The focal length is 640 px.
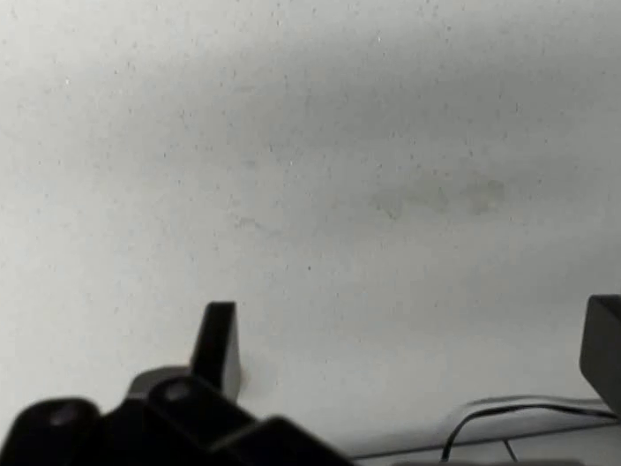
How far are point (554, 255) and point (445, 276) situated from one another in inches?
4.68

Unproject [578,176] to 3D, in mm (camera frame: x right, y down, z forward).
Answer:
(269, -56, 659)

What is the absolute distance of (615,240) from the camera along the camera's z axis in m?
0.698

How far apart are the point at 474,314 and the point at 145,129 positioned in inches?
15.88

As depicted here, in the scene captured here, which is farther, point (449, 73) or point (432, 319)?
point (432, 319)

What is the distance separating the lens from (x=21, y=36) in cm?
54.5

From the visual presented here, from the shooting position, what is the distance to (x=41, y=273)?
641mm

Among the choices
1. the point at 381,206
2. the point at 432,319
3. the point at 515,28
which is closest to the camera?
the point at 515,28

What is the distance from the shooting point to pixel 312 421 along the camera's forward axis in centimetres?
76.2

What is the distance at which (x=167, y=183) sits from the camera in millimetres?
614

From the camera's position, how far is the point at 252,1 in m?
0.553

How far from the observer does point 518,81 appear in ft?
2.000

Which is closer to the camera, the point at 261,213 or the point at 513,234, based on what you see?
the point at 261,213

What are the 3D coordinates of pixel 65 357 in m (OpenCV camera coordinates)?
(-0.266, 0.135, 0.687)

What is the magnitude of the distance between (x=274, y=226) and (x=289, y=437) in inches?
21.86

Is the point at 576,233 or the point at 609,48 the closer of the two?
the point at 609,48

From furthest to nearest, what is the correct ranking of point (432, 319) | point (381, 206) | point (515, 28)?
point (432, 319)
point (381, 206)
point (515, 28)

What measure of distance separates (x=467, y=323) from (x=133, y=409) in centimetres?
64.8

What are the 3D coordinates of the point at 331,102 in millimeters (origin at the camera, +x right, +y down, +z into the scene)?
(19, -120, 598)

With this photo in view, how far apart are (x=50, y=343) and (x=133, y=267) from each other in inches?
5.16

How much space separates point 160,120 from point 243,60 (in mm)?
94

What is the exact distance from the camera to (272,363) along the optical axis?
2.359ft

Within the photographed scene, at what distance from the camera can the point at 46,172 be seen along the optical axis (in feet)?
1.958
